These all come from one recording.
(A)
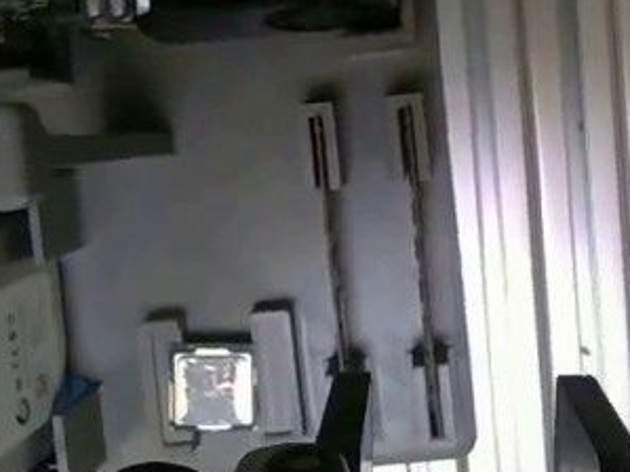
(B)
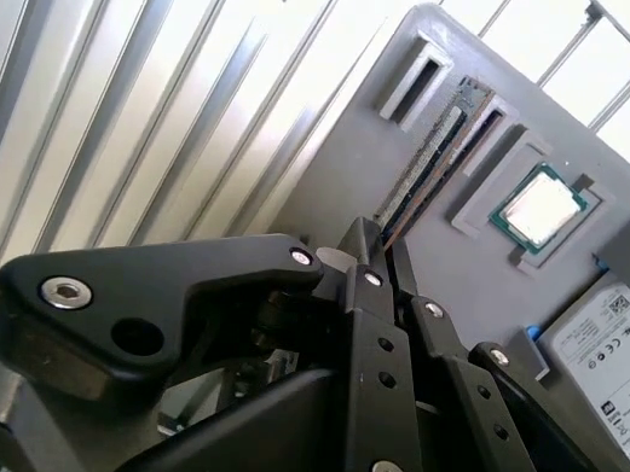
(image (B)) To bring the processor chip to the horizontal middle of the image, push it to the left.
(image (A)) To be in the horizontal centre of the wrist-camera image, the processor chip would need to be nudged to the right.
